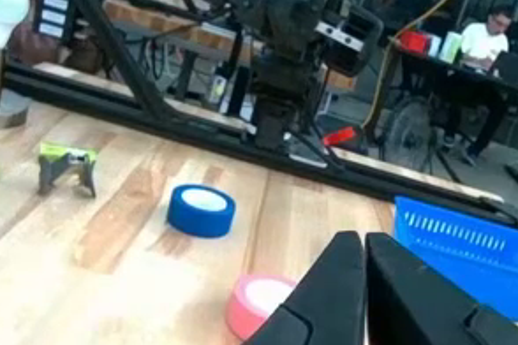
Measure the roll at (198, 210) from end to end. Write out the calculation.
Actual size: about 5.7 cm
Endpoints: (169, 203), (231, 218)
Apparent size = sqrt((231 - 169)^2 + (218 - 203)^2) = 64 px
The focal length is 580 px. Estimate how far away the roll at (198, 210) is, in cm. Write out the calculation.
Distance from the camera = focal length * actual size / apparent size = 580 * 5.7 / 64 = 51.7 cm
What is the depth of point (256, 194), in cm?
64.8
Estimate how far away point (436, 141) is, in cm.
395.1
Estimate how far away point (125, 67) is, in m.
0.706
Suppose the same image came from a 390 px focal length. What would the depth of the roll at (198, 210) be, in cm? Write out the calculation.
Distance from the camera = focal length * actual size / apparent size = 390 * 5.7 / 64 = 34.7 cm
